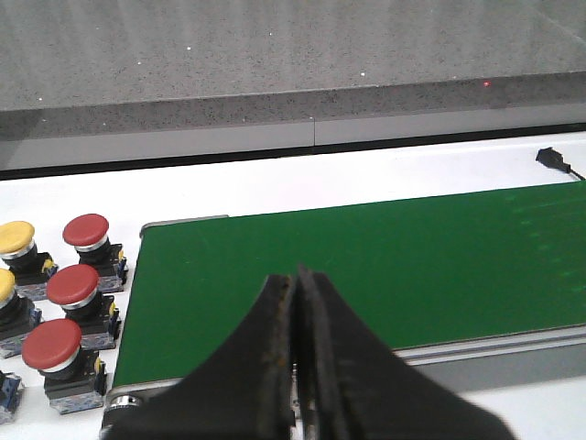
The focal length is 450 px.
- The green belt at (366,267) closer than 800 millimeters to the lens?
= yep
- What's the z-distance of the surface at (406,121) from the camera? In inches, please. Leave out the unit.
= 23
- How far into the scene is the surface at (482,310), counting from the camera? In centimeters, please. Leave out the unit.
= 33
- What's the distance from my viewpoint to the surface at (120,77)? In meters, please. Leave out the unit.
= 0.57
